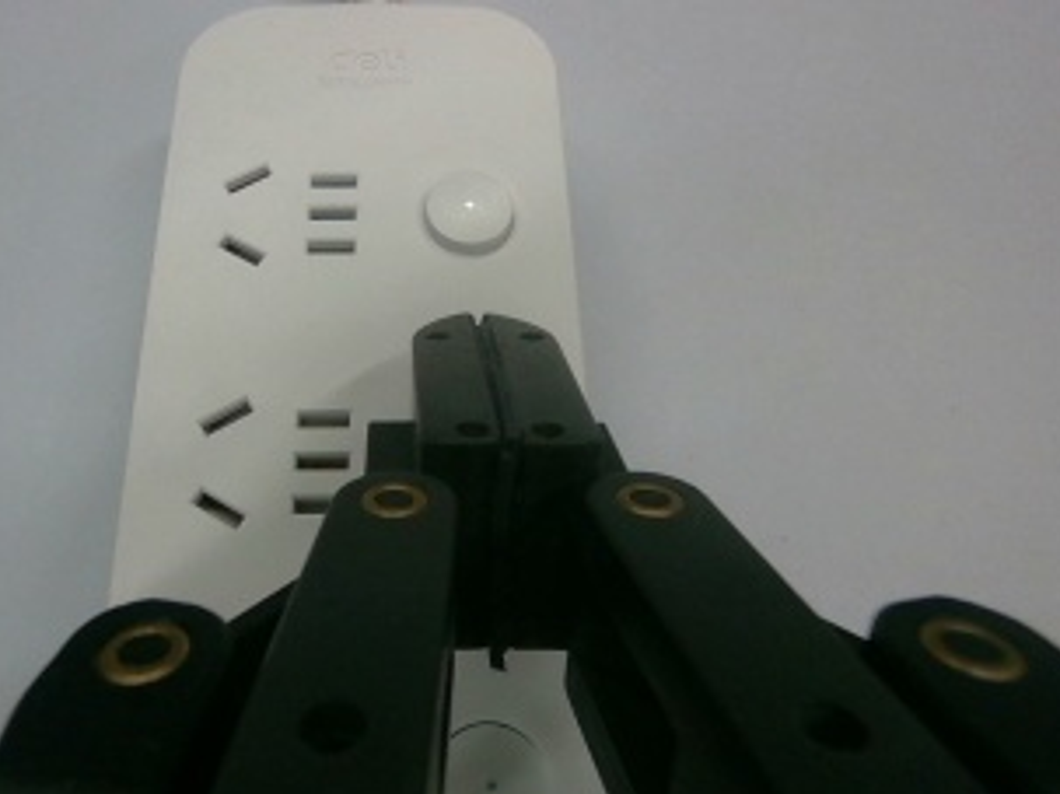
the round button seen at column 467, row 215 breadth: 15 mm
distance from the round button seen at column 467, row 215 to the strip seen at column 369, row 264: 18 mm
